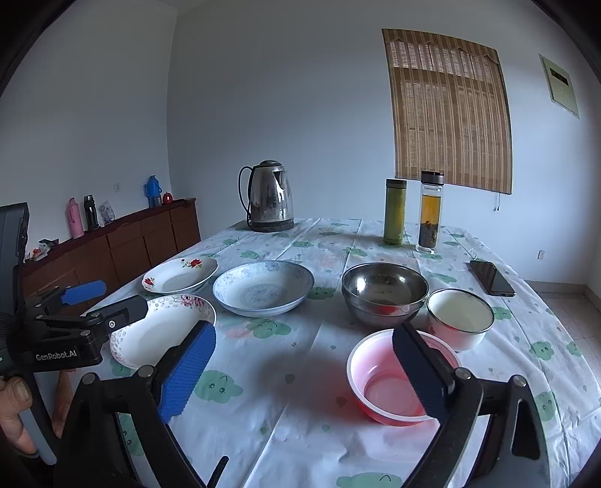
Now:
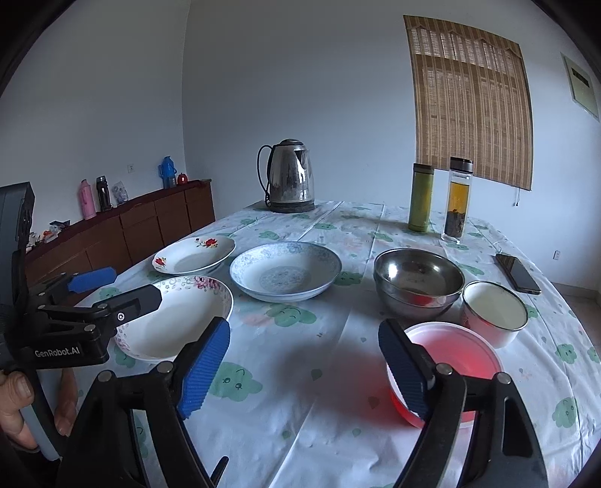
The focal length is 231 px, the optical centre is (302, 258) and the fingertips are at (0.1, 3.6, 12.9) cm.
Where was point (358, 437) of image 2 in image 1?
[327, 432]
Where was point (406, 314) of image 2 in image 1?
[373, 323]
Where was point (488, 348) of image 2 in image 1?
[448, 352]
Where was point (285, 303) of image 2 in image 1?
[263, 317]
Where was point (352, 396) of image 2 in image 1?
[322, 396]
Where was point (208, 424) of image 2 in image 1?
[196, 425]
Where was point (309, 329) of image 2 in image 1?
[284, 339]
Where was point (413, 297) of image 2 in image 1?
[378, 307]
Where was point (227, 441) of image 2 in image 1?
[212, 439]
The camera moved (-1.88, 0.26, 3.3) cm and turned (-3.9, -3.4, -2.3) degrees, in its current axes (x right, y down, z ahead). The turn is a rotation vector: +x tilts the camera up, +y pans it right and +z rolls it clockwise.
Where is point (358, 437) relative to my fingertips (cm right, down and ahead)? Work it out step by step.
Match in image 1: (327, 432)
Lens distortion: too large to triangulate
Depth by eye ≈ 14.4 cm
Right of the camera ≈ 4.6 cm
Down from the camera ≈ 14.8 cm
From the fingertips = (right, down, depth) - fingertips = (4.6, 14.8, 14.4) - (0.1, 3.6, 12.9) = (4.5, 11.2, 1.5) cm
Would closing now pinch that exact spot? no
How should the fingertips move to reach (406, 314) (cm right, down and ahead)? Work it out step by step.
Match in image 1: (373, 323)
Lens distortion: too large to triangulate
Depth by eye ≈ 25.0 cm
Right of the camera ≈ 12.4 cm
Down from the camera ≈ 6.7 cm
From the fingertips = (right, down, depth) - fingertips = (12.4, 6.7, 25.0) - (0.1, 3.6, 12.9) = (12.3, 3.1, 12.1) cm
Would closing now pinch that exact spot? no
